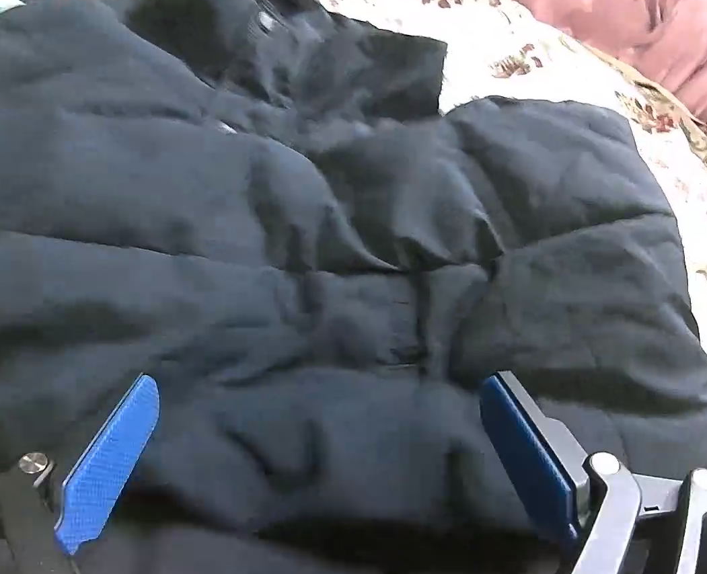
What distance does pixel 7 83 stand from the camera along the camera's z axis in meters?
0.168

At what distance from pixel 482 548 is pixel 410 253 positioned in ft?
0.434

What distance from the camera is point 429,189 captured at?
0.729ft

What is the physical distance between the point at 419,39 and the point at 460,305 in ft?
0.806

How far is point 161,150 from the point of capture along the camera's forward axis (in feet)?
0.676

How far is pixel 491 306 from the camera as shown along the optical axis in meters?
0.175

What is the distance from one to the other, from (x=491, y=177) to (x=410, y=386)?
13.9 cm

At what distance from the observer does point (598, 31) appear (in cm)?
71.1

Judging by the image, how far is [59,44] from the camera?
0.627ft

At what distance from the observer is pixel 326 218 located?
210mm

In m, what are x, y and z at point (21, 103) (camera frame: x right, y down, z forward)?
(-0.198, -0.109, 0.171)

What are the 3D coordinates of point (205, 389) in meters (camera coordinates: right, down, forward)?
(-0.055, 0.040, 0.147)

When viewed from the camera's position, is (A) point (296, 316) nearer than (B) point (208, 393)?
No

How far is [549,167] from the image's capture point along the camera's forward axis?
0.225m

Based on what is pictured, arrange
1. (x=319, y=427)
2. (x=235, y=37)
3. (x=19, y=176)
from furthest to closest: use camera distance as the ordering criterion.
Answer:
1. (x=235, y=37)
2. (x=19, y=176)
3. (x=319, y=427)

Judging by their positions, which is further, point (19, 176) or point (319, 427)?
point (19, 176)

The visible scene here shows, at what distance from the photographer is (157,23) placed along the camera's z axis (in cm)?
22.7

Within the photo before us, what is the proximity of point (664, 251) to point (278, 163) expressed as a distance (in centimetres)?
22.4

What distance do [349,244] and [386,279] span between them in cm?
2.7

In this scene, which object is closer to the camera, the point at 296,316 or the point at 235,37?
the point at 296,316

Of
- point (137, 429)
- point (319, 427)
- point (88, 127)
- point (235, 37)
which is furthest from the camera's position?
point (235, 37)

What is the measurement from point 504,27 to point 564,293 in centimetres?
61.9

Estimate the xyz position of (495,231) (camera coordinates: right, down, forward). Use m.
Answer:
(0.073, -0.027, 0.202)
